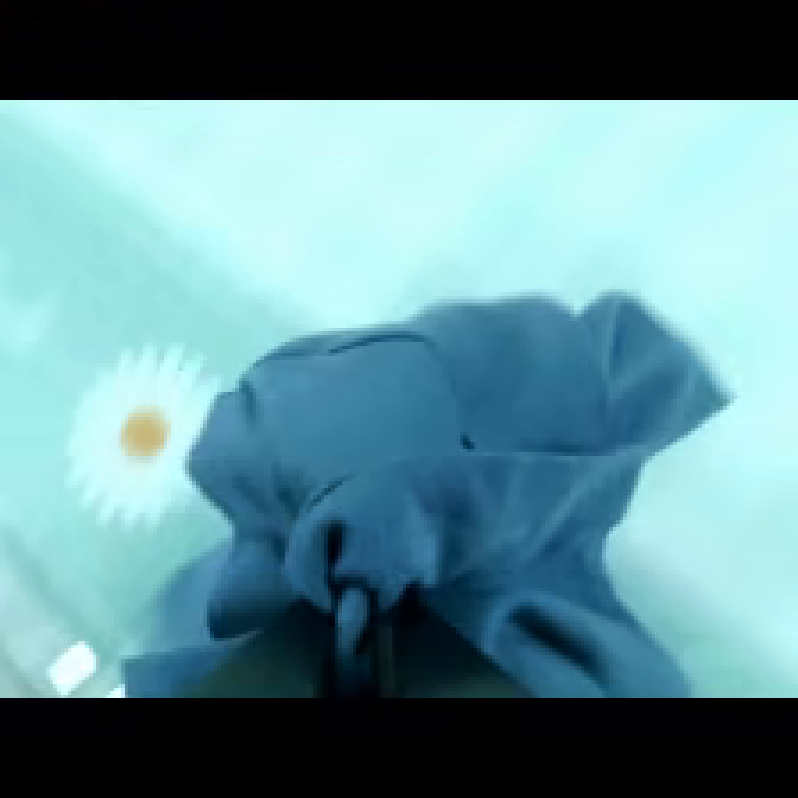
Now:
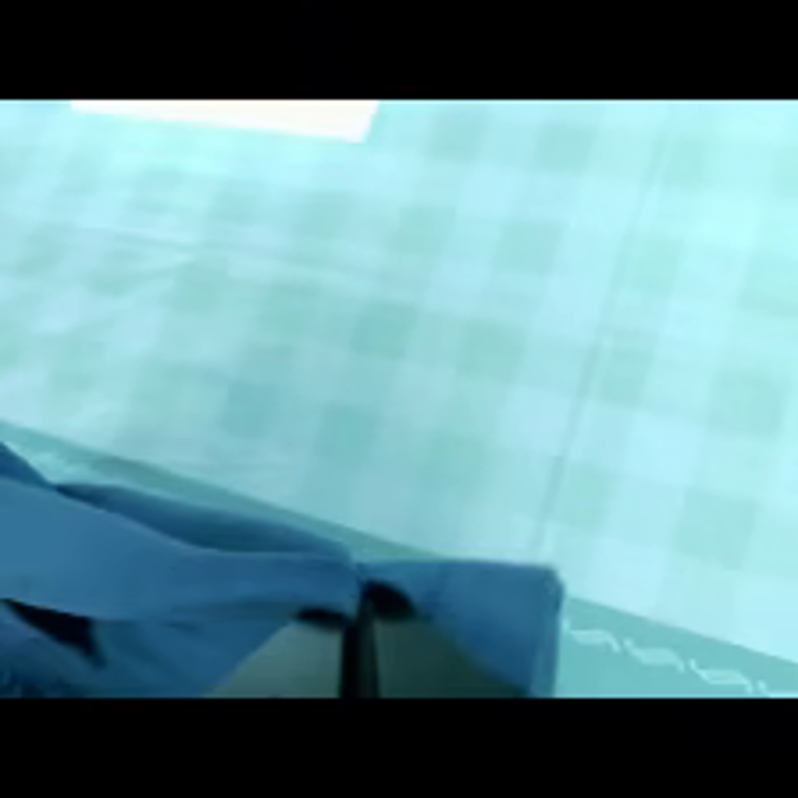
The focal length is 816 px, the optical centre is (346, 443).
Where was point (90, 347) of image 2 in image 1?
[346, 235]
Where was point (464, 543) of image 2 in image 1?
[716, 668]
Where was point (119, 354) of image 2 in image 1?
[376, 258]
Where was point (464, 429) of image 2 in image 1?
[772, 532]
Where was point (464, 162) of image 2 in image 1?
out of view
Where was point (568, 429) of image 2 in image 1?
out of view
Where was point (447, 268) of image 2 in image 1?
out of view
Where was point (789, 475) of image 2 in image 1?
out of view
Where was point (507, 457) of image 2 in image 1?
out of view
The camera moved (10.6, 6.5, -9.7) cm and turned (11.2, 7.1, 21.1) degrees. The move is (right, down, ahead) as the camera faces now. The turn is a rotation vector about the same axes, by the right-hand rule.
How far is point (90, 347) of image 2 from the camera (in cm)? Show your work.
Same point in image 1: (346, 235)
Lens distortion: small
Without the rotation = (346, 235) rotated by (-11.2, -7.1, -21.1) degrees = (203, 426)
Shift in x = 203 − 90 = 113 px
Pixels from centre = 203 − 346 = -143 px
Depth = (focal length × move right − pixels from centre × move ahead) ÷ shift = (816 × 10.6 − (-143) × (-9.7)) ÷ 113 = (8649.6 − 1387.1) ÷ 113 = 7262.5 ÷ 113 = 64.3 cm
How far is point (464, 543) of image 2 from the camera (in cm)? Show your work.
Same point in image 1: (716, 668)
Lens distortion: small
Without the rotation = (716, 668) rotated by (-11.2, -7.1, -21.1) degrees = (703, 694)
Shift in x = 703 − 464 = 239 px
Pixels from centre = 703 − 346 = 357 px
Depth = (focal length × move right − pixels from centre × move ahead) ÷ shift = (816 × 10.6 − 357 × (-9.7)) ÷ 239 = (8649.6 − (-3462.9)) ÷ 239 = 12112.5 ÷ 239 = 50.7 cm
